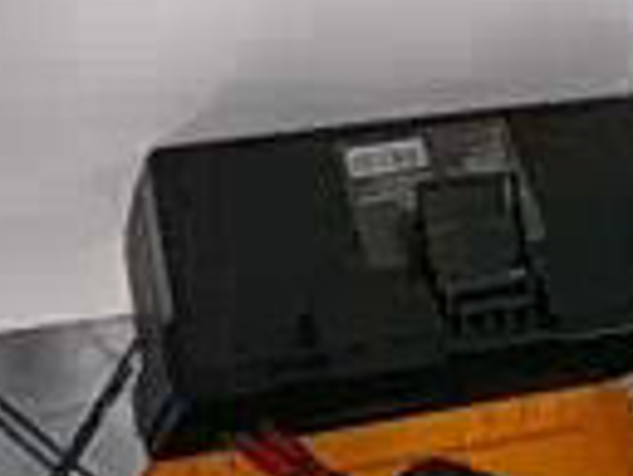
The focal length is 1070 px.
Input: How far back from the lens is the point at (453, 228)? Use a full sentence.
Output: From where the picture was taken, the point at (453, 228) is about 60.2 centimeters away.
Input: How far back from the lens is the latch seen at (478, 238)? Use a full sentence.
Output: From where the picture was taken, the latch seen at (478, 238) is about 60.4 centimeters away.
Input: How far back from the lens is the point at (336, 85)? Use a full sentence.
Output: From where the picture was taken, the point at (336, 85) is about 57.7 centimeters away.
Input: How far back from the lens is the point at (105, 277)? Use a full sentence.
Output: From where the picture was taken, the point at (105, 277) is about 78.0 centimeters away.
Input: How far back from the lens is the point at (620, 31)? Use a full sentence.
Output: From where the picture was taken, the point at (620, 31) is about 60.6 centimeters away.
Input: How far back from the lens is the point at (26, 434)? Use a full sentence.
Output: From where the picture was taken, the point at (26, 434) is about 401.3 centimeters away.
